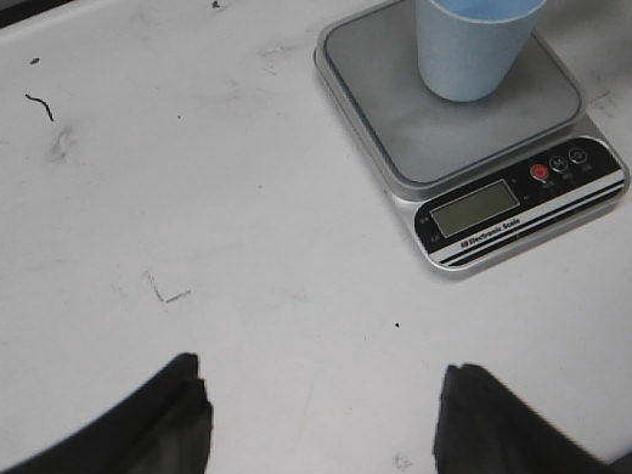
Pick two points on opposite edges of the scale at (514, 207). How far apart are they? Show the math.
Actual size ≈ 14.5 cm
Edges: (378, 168), (562, 65)
Size in the image = √((562 − 378)² + (168 − 65)²) = 211 px
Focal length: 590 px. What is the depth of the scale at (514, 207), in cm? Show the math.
Depth = focal length × actual size ÷ size in the image = 590 × 14.5 ÷ 211 = 40.5 cm
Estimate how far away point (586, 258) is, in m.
0.386
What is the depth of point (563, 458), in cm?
8.3
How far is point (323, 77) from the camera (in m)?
0.422
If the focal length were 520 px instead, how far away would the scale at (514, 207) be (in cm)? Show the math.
Depth = focal length × actual size ÷ size in the image = 520 × 14.5 ÷ 211 = 35.7 cm
